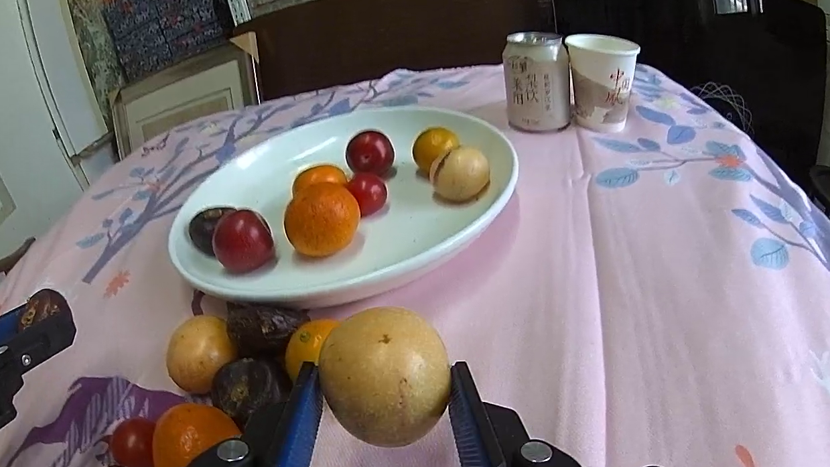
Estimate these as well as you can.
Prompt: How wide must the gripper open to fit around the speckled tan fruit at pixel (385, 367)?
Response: 3.6 centimeters

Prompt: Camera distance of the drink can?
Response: 32.1 centimeters

